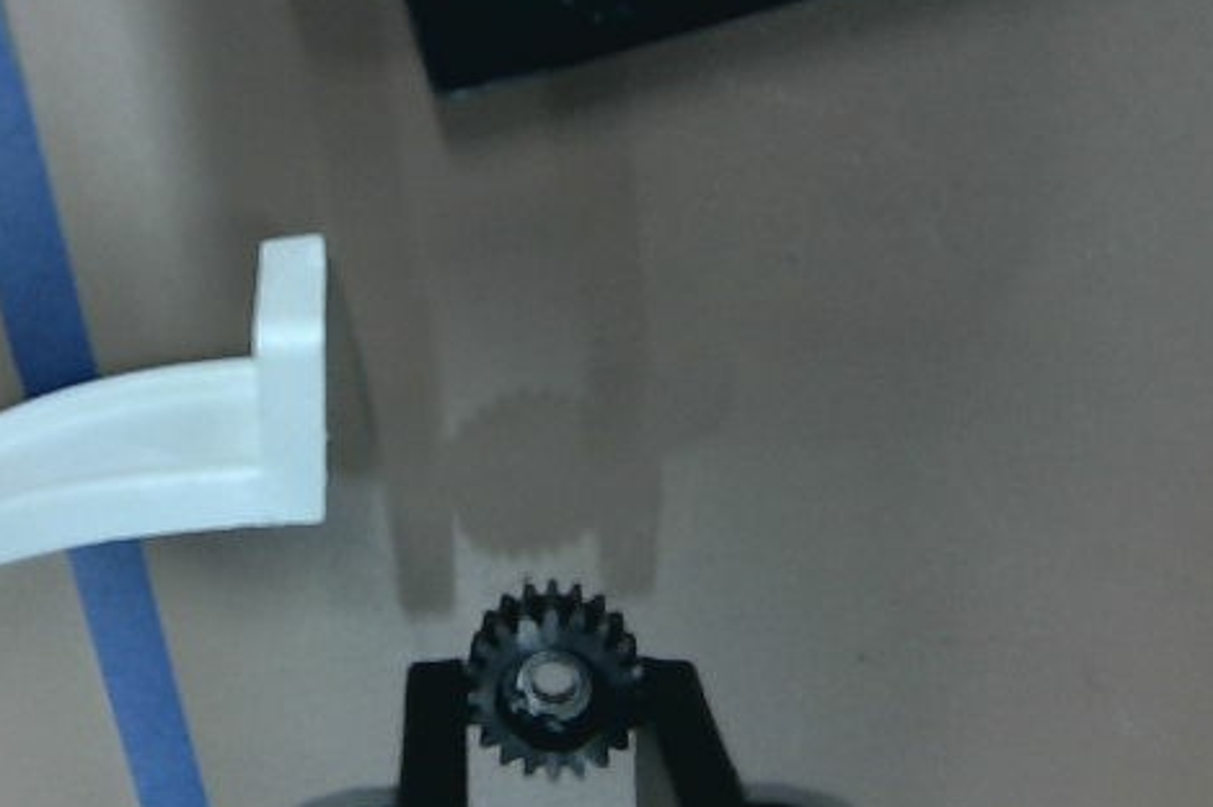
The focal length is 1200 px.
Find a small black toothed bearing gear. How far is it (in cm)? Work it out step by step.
Pixel: (557, 660)
Endpoints: (547, 588), (561, 769)
Size in pixels = √((561 − 547)² + (769 − 588)²) = 182 px
True size ≈ 2.2 cm
Distance from the camera = focal length × true size / size in pixels = 1200 × 2.2 / 182 = 14.5 cm
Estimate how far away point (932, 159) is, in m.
0.152
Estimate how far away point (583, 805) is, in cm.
18.8
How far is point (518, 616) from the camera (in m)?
0.151
